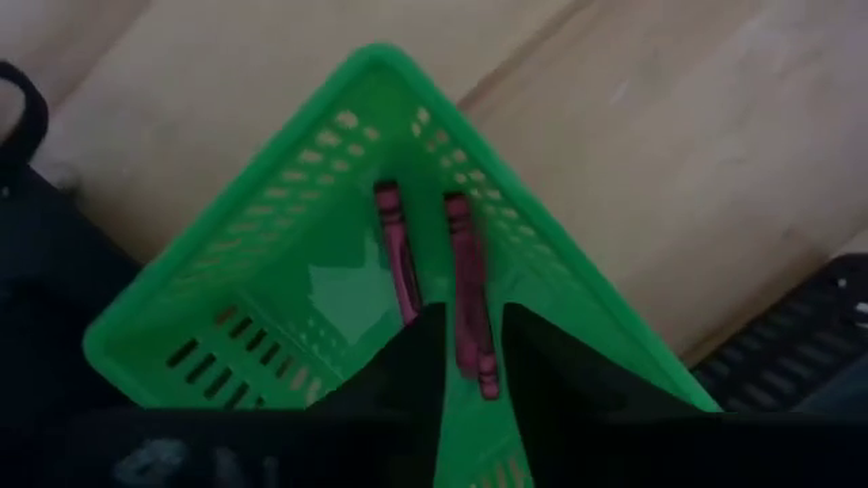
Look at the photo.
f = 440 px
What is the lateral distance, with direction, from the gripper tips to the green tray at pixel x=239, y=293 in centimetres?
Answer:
Left by 8.4 cm
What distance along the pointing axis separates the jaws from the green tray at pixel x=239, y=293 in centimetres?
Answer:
5.1 cm
